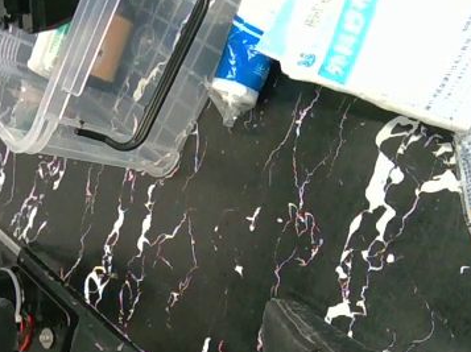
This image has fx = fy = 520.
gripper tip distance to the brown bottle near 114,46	19.4 cm.
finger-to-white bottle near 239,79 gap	20.9 cm.
